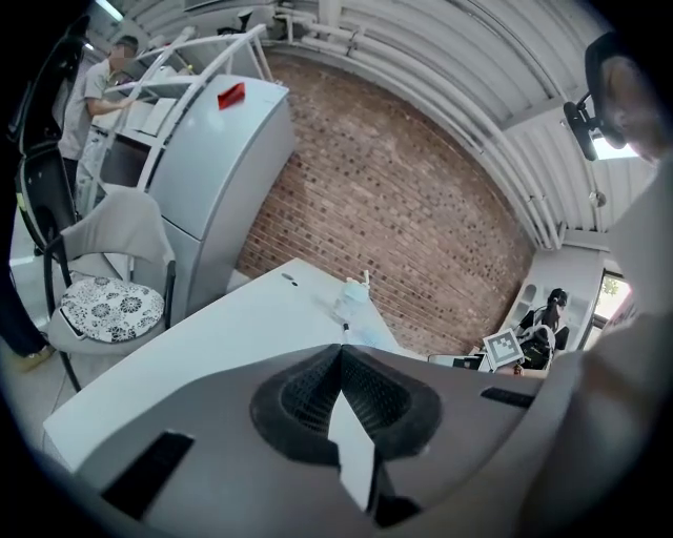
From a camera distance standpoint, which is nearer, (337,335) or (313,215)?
(337,335)

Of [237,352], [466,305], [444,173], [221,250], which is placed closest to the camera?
[237,352]

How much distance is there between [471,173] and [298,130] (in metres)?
1.74

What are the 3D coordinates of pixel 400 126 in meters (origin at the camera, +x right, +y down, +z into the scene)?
(0.547, -1.266, 1.109)

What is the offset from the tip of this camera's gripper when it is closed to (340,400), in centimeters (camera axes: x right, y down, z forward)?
(-0.6, 19.4, 13.3)

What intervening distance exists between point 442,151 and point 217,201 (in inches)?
72.41

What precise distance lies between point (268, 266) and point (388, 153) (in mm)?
1393

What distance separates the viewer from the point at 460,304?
59.49 inches

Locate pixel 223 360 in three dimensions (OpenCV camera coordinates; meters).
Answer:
(-0.182, 0.149, 0.197)

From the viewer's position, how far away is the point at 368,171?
1.18 metres

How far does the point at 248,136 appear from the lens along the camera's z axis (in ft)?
1.76

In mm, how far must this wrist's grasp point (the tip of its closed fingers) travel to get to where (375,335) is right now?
538

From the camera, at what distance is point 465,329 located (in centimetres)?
159.7

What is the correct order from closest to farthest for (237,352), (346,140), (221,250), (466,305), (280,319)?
(237,352)
(280,319)
(221,250)
(346,140)
(466,305)

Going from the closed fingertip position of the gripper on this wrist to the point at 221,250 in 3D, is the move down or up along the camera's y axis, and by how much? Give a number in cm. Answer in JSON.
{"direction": "up", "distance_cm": 15.4}

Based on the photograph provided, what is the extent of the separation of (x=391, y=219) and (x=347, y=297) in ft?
3.27

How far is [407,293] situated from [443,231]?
68.1 cm

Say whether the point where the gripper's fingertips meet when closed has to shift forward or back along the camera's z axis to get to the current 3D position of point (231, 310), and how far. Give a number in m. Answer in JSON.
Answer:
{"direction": "forward", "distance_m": 0.201}

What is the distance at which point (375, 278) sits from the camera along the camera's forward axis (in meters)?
1.36

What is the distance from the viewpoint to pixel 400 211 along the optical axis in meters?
1.27

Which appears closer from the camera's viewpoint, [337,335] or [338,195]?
[337,335]

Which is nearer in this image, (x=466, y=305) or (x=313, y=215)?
(x=313, y=215)

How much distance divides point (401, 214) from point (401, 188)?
22.8cm

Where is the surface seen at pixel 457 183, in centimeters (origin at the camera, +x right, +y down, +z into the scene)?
(116.5, -82.3, 125.0)

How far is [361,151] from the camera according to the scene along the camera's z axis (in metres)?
1.14

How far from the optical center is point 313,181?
116.5cm

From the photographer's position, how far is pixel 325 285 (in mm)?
870
